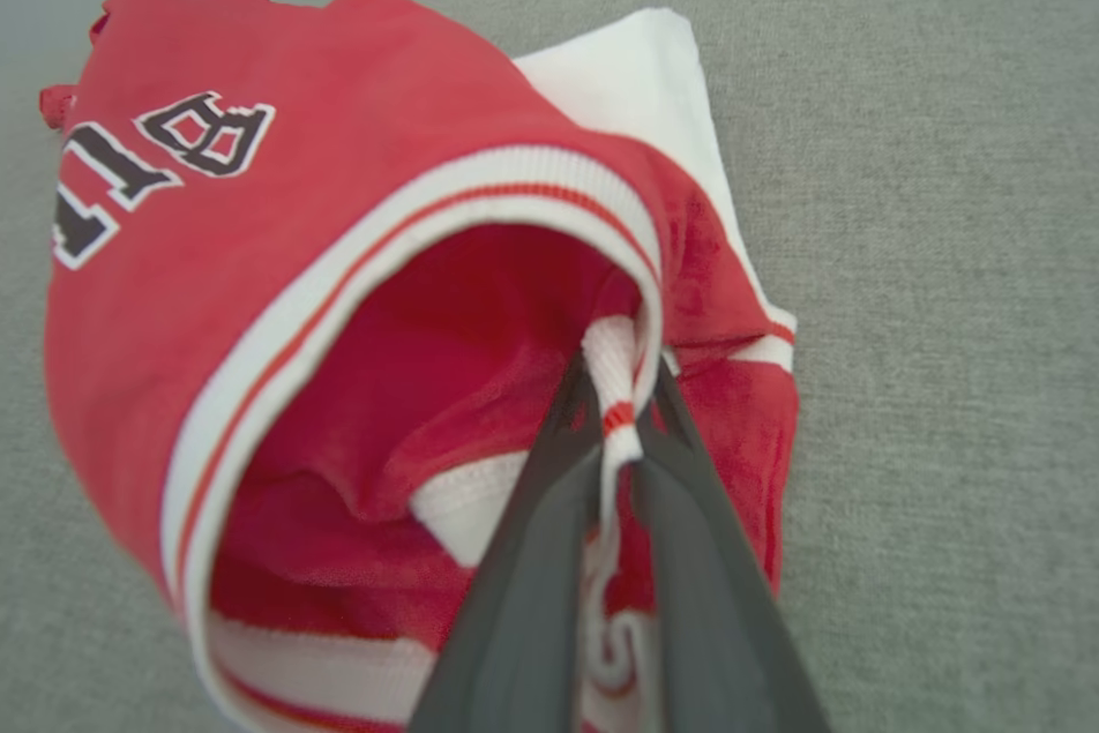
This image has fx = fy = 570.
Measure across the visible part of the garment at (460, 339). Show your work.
Real span ≈ 14.5 cm
Edges: (45, 347), (790, 333)
Span in the image = √((790 - 45)² + (347 - 333)²) = 745 px
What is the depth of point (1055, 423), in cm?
10.2
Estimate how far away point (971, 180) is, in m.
0.136
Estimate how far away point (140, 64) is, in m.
0.183
